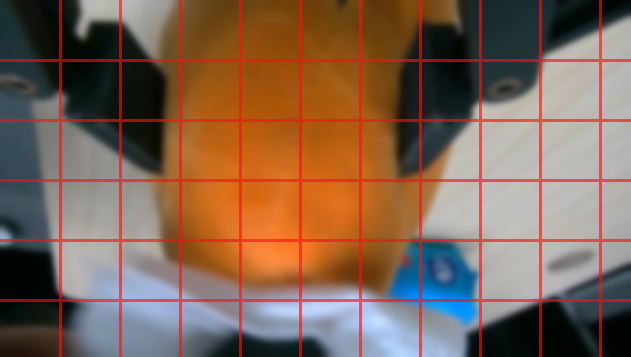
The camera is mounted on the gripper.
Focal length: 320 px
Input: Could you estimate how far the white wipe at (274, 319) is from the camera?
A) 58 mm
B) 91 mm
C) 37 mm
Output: B
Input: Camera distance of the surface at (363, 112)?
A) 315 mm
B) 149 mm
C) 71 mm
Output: C
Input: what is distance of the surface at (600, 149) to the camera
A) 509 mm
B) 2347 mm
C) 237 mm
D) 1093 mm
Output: C
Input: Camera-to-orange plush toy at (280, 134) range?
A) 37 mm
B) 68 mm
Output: B
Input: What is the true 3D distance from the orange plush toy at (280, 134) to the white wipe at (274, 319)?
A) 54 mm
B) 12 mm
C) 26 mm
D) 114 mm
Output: A
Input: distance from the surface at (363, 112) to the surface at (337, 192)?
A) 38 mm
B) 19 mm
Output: B
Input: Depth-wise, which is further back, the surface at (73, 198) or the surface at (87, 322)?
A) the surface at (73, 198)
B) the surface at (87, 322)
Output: A
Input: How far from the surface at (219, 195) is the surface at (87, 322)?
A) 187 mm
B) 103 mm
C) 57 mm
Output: C
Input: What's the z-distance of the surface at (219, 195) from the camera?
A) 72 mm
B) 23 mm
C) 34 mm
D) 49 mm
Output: A
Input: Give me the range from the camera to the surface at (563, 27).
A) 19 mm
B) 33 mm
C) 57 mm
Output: C
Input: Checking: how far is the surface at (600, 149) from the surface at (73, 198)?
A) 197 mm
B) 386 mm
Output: B
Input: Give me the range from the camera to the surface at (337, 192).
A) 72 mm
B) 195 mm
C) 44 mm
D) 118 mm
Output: A
